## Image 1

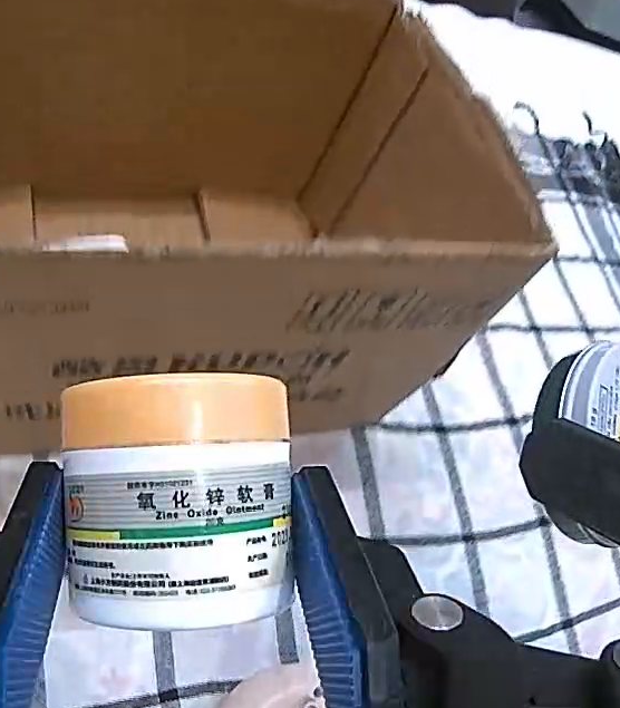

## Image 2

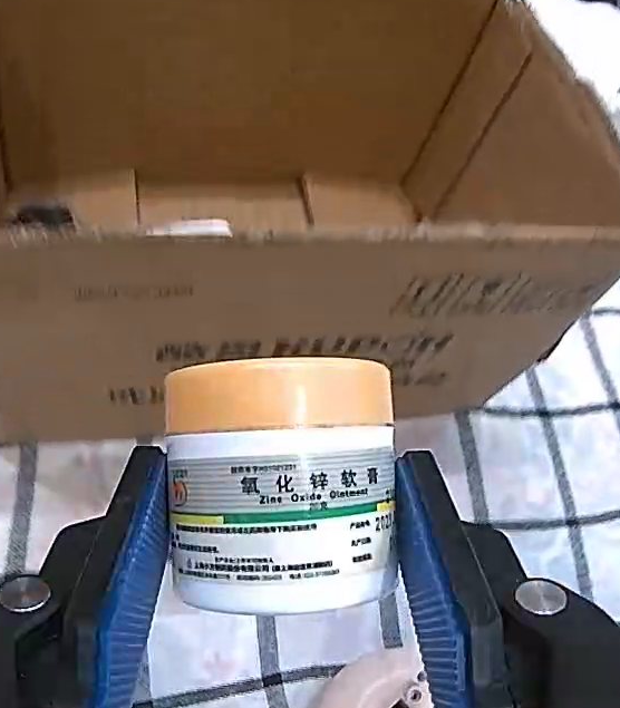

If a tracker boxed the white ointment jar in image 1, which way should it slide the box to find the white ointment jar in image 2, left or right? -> Right
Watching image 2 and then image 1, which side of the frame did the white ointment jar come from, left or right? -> Right
